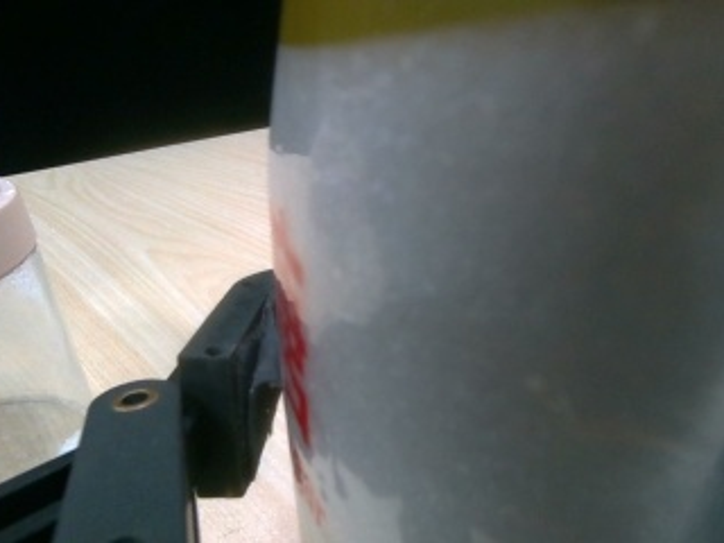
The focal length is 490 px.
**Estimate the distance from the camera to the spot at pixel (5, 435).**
around 14.1 cm

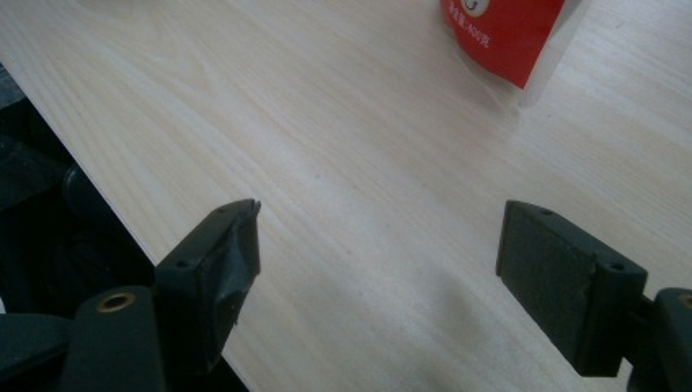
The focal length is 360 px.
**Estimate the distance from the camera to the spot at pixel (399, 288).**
around 12.2 cm

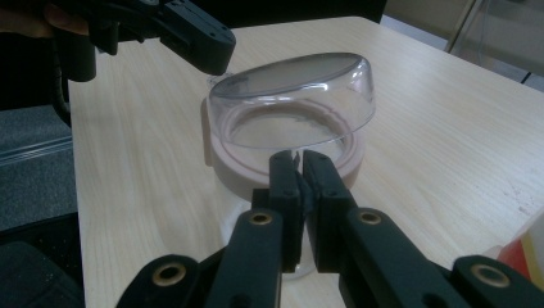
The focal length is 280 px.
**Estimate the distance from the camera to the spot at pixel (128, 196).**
around 22.4 cm

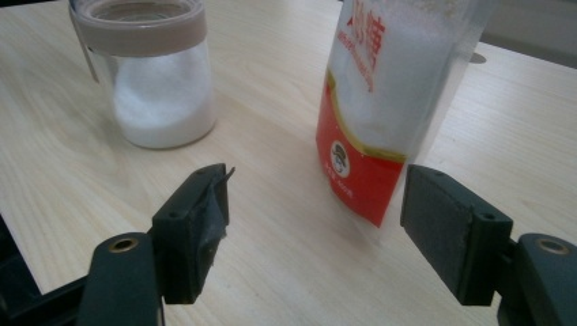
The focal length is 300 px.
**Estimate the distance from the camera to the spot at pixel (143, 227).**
around 17.9 cm

